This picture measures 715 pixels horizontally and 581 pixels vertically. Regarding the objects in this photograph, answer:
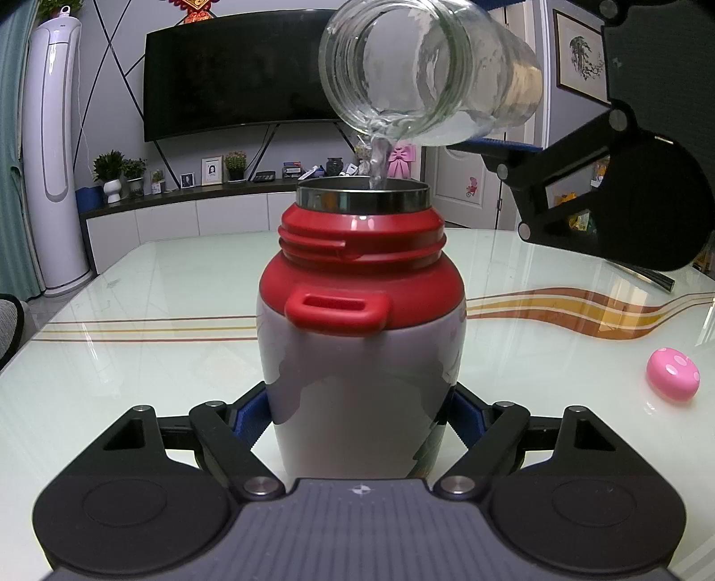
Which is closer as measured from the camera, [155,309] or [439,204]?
[155,309]

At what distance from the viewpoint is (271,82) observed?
134.9 cm

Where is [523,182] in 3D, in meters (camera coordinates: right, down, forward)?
(0.068, -0.052, 0.121)

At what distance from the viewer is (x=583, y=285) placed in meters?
0.38

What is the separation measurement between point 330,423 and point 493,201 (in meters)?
2.38

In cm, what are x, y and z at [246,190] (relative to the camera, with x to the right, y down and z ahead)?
(-53.5, -54.7, 144.1)

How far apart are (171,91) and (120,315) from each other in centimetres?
167.0

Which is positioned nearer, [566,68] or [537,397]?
[537,397]

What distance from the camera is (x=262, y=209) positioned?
4.849ft

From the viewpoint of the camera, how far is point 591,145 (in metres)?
0.09

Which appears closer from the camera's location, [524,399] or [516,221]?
[524,399]

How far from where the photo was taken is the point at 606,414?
0.18m

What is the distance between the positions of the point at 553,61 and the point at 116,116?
273.5cm

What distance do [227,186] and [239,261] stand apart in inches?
52.43

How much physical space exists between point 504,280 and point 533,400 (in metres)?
0.21

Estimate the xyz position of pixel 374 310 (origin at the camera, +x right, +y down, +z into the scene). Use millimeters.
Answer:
(3, 1, 81)

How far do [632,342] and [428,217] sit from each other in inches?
12.53

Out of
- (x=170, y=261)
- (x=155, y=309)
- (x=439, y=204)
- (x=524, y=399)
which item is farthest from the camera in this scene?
(x=439, y=204)

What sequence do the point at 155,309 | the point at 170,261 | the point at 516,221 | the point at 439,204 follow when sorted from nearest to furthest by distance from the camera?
the point at 155,309
the point at 170,261
the point at 516,221
the point at 439,204

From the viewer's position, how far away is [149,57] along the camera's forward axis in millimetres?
1123

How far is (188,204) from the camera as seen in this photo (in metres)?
1.41

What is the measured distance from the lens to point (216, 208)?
144.2 cm

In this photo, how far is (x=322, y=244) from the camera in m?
0.09
